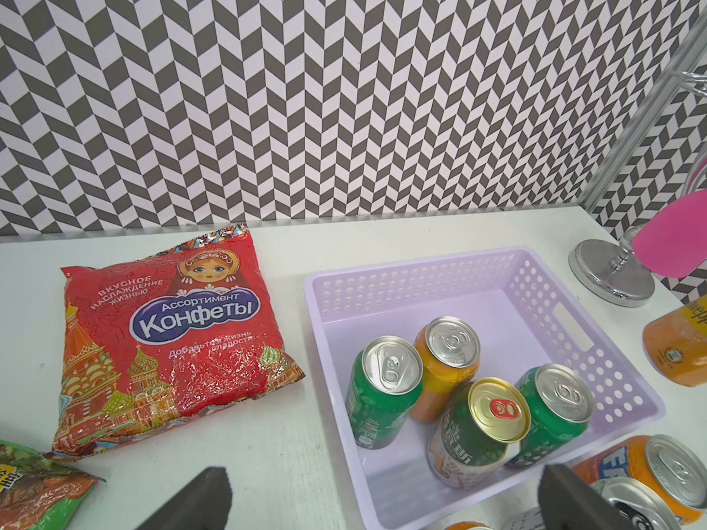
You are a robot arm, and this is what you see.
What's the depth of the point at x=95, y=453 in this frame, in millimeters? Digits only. 285
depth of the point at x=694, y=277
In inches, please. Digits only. 24.3
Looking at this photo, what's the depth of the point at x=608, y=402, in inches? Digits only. 14.6
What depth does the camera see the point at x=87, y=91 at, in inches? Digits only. 16.0
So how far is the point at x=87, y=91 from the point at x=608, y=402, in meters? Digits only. 0.706
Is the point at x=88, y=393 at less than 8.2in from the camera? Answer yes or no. no
